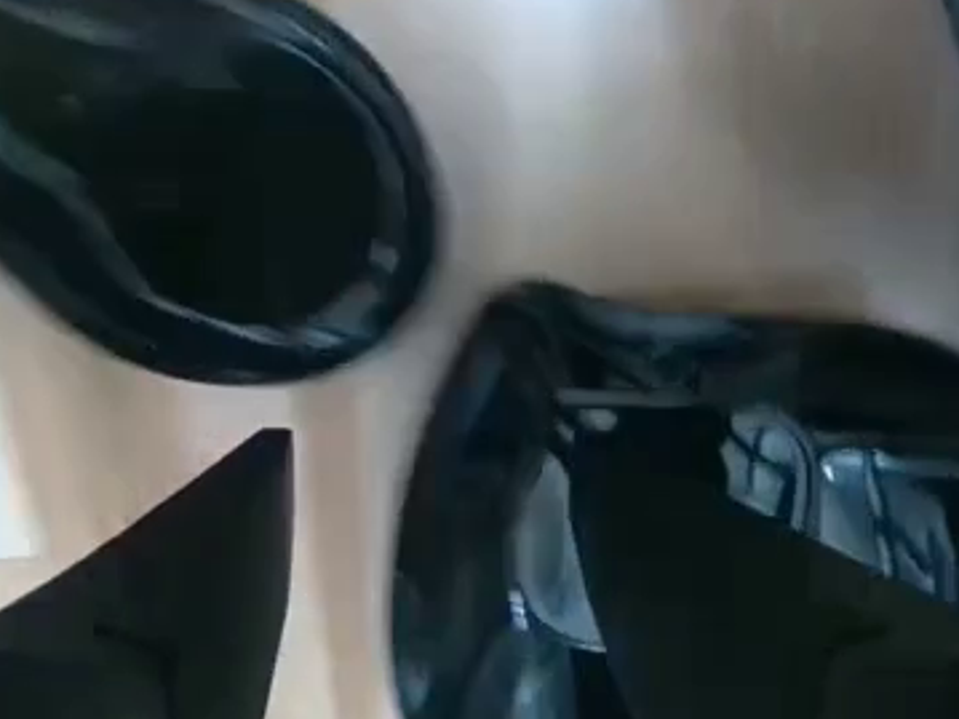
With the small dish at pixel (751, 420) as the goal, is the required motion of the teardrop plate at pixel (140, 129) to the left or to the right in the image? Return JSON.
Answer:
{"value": "right"}
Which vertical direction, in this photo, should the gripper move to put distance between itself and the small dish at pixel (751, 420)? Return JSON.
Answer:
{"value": "down"}
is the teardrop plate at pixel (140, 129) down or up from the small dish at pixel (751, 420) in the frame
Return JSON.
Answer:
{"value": "up"}
